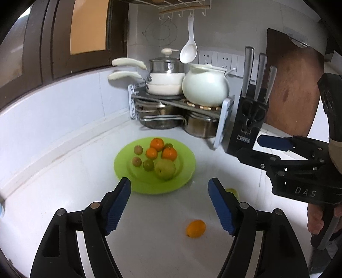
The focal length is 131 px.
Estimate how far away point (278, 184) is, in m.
0.07
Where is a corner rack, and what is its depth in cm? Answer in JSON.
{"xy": [177, 102], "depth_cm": 42.0}
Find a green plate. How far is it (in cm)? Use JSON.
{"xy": [121, 164], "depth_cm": 33.0}
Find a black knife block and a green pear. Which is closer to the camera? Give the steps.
Black knife block: at (245, 119), depth ≈ 32.1 cm
Green pear: at (165, 169), depth ≈ 28.9 cm
Comparison: 28.9 < 32.1
Answer: green pear
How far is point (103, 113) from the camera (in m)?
0.48
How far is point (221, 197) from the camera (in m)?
0.08
